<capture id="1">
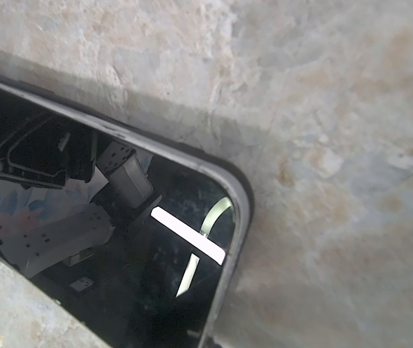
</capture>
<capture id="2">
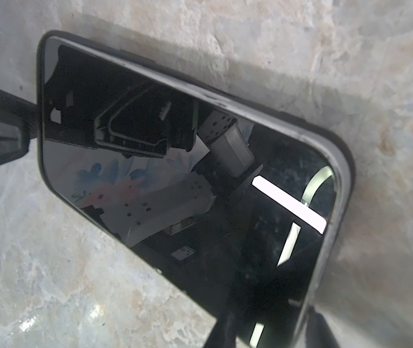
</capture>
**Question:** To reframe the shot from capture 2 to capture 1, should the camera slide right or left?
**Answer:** right

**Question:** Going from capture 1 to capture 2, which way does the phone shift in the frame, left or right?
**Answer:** right

